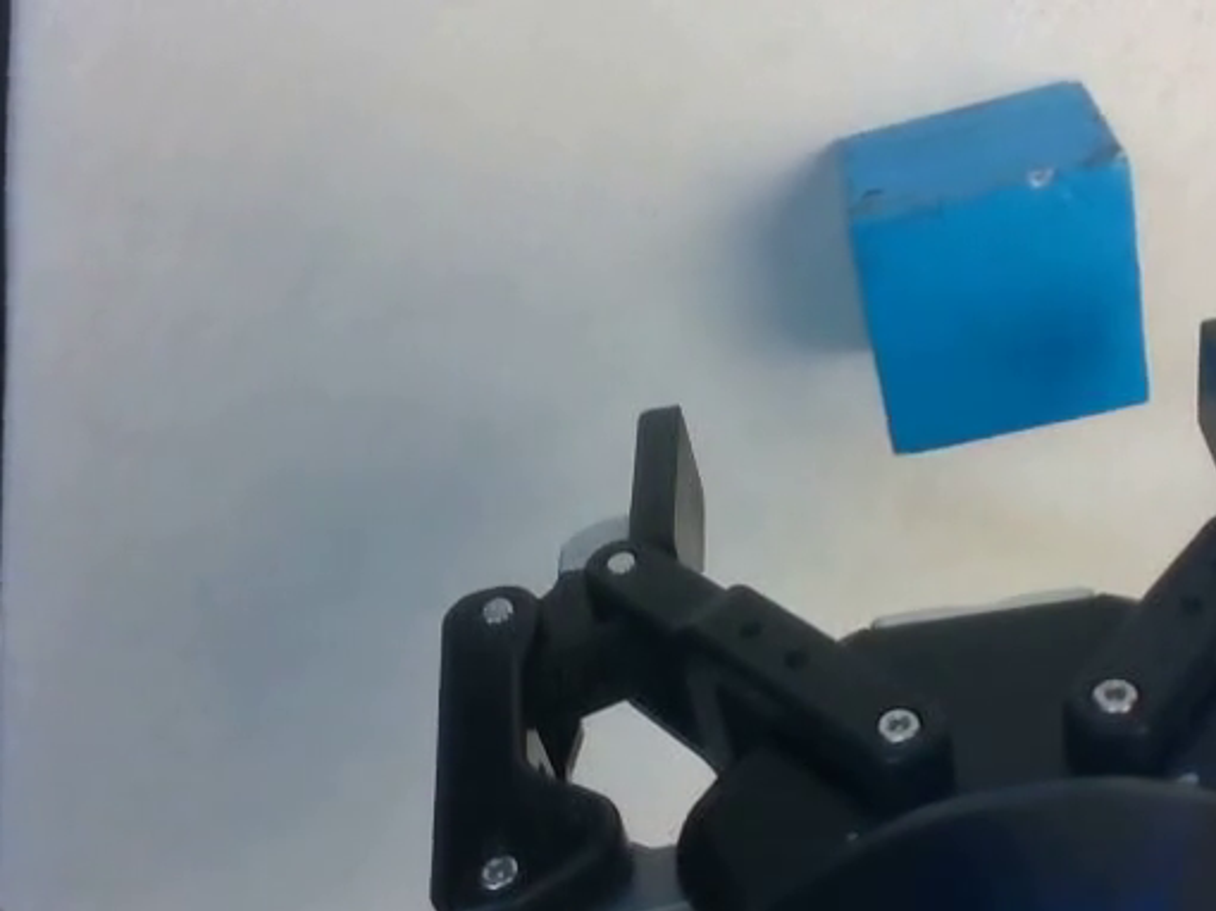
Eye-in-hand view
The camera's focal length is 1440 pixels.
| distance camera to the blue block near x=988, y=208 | 10 in |
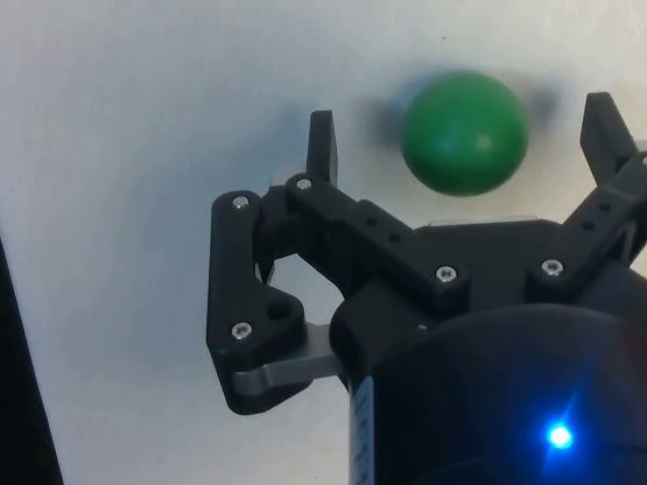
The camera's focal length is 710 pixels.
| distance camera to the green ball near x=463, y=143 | 9 in |
